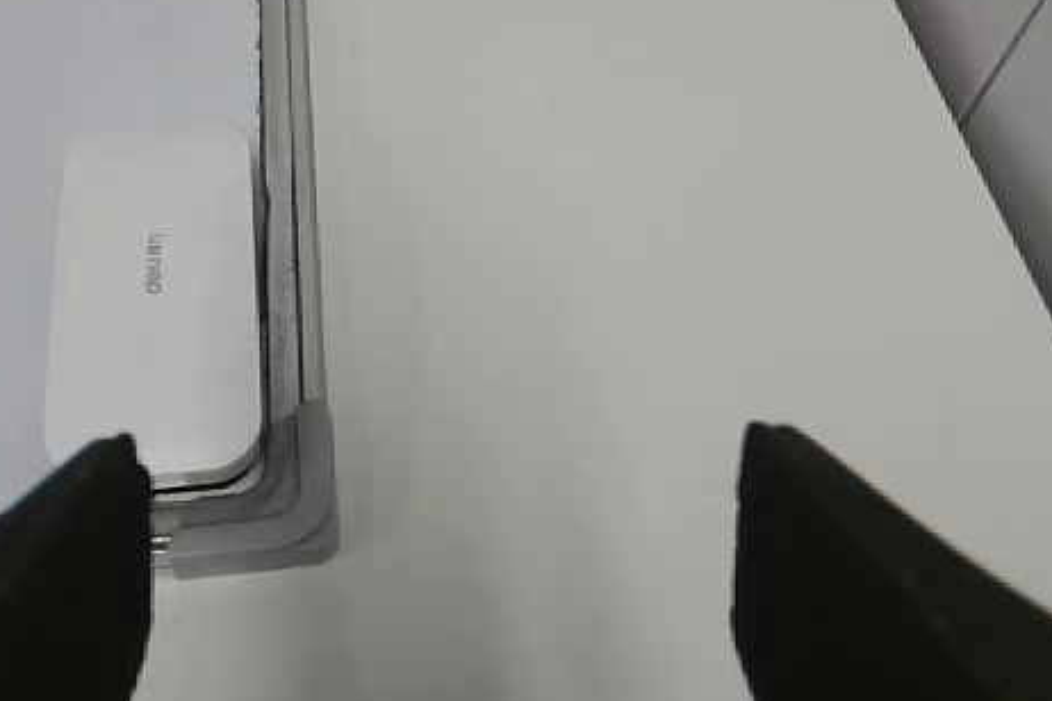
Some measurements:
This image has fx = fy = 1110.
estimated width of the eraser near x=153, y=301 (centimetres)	6.0
